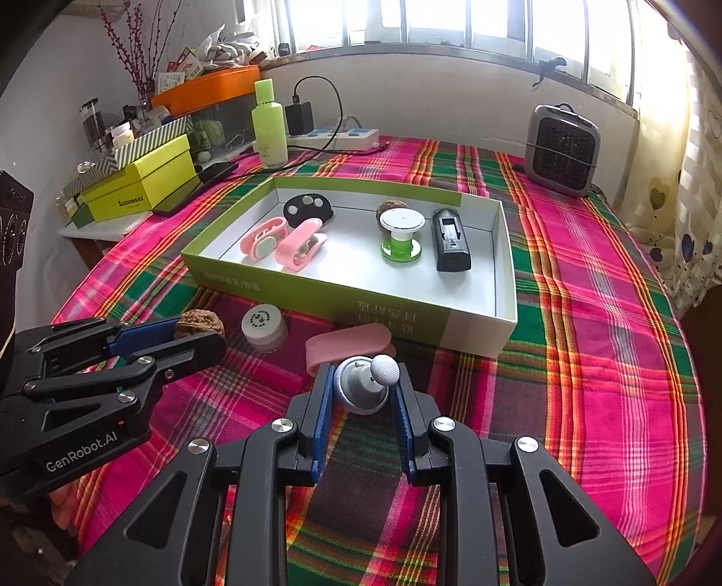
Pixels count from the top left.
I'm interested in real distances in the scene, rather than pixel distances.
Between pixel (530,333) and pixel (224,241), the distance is 10.4 inches.
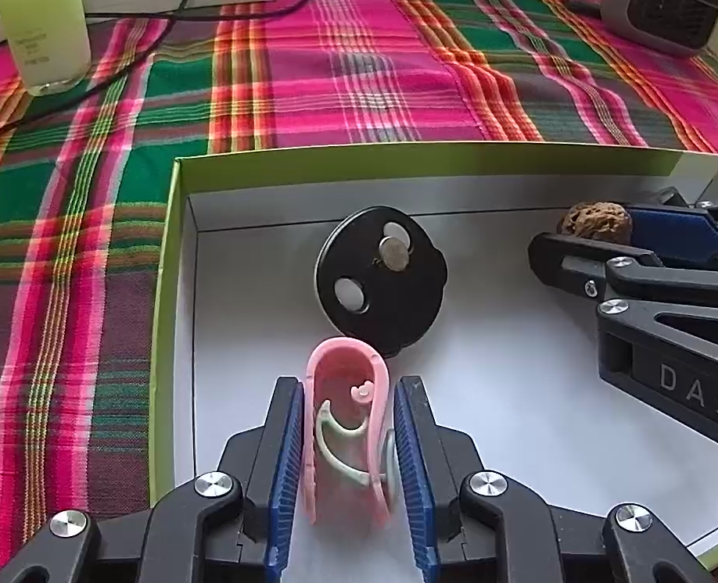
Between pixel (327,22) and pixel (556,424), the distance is 10.1 inches.
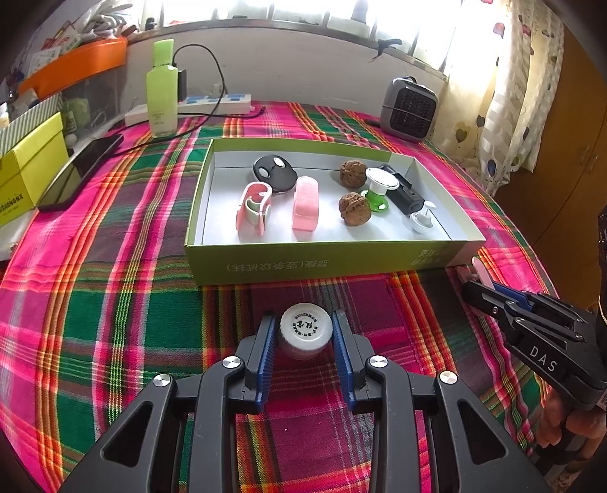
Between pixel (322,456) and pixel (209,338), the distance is 3.5 inches.
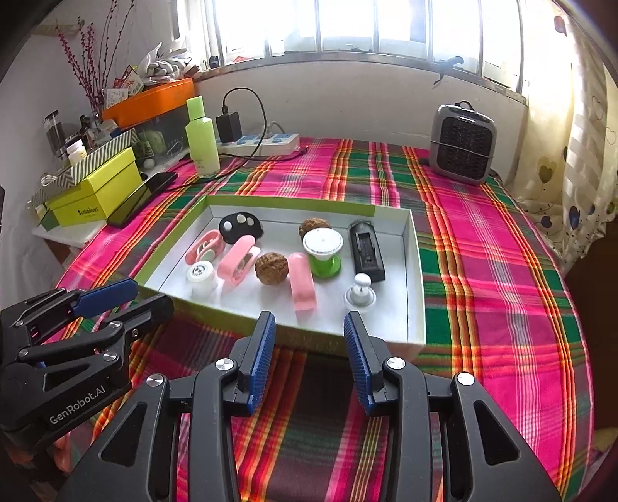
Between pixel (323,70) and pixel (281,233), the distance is 18.9 inches.
